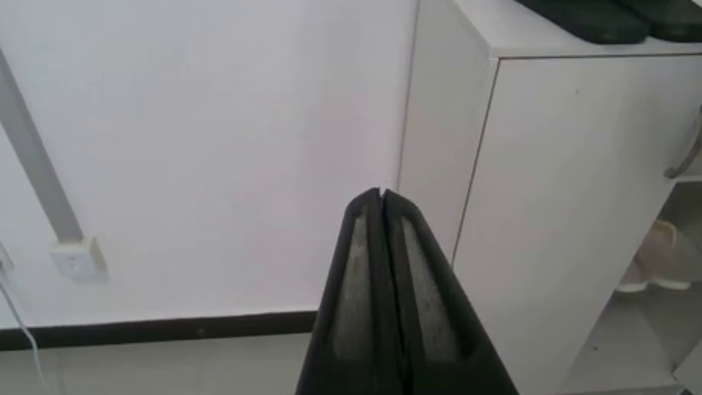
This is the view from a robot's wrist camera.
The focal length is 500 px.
(1) Depth to the handle at pixel (x=693, y=140), please. Give it in m.
Solution: Depth: 0.475 m.
(2) Not the pixel distance, the real one: how far is the spot at (x=644, y=43) from the handle at pixel (x=693, y=140)? Give it in m.
Solution: The distance is about 0.131 m.
(3) What's the depth of the spot at (x=193, y=34) in this frame? Give it in m.
Solution: Approximately 0.613 m.
(4) In this image, which is closer: the spot at (x=253, y=261) or the spot at (x=464, y=132)?
Solution: The spot at (x=464, y=132) is closest.
